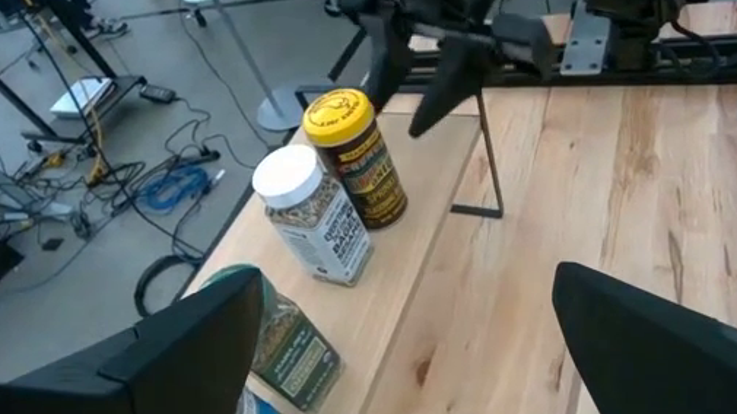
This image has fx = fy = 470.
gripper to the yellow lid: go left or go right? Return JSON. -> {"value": "left"}
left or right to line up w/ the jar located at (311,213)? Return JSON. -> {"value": "left"}
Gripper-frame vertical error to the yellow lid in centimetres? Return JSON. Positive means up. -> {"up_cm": 0.7}
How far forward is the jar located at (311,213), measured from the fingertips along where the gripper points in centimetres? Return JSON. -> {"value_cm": 18.8}
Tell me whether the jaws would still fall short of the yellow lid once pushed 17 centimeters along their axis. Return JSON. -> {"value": true}
